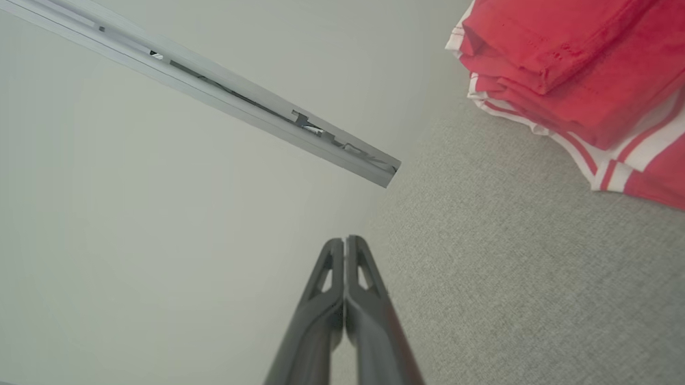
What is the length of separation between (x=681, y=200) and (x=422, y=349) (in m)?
0.169

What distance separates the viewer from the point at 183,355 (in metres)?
0.882

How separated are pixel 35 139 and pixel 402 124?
2.462 feet

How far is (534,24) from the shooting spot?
193 millimetres

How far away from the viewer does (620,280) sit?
145mm

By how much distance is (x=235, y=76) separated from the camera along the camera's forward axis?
0.670m

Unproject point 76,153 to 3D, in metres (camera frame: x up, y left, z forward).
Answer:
(0.080, 0.546, 0.686)

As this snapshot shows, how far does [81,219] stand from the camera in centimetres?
73.1

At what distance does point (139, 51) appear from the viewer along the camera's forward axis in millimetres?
647

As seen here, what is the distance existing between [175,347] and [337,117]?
736 millimetres

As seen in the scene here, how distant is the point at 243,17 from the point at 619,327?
69.1 cm

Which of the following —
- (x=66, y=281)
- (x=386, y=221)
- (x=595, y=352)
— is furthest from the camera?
(x=66, y=281)

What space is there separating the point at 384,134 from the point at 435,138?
1.168 ft

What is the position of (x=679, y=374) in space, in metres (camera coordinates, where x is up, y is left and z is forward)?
(-0.067, -0.124, 0.113)

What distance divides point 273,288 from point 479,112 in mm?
681

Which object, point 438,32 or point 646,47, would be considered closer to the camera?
point 646,47

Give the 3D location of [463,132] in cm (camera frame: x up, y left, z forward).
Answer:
(5.7, -11.6, 32.6)

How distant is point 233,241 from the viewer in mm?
783

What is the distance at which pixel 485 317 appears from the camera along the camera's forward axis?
19.8 centimetres

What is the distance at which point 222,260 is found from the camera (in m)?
0.798

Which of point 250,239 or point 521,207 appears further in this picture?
point 250,239

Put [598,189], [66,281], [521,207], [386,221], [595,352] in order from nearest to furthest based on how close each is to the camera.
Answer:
[595,352]
[598,189]
[521,207]
[386,221]
[66,281]

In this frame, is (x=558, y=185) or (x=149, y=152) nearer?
(x=558, y=185)
